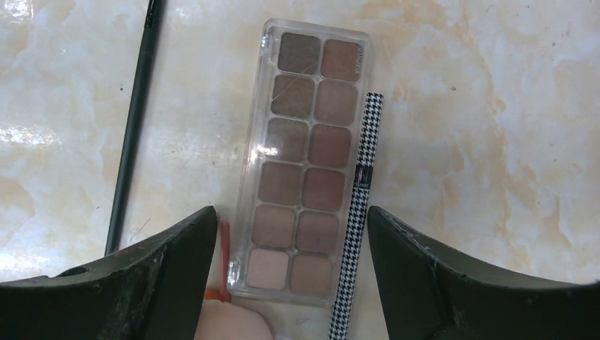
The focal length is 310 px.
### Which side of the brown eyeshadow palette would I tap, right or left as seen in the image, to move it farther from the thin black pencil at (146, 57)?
left

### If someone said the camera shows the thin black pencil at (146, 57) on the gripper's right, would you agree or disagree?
disagree

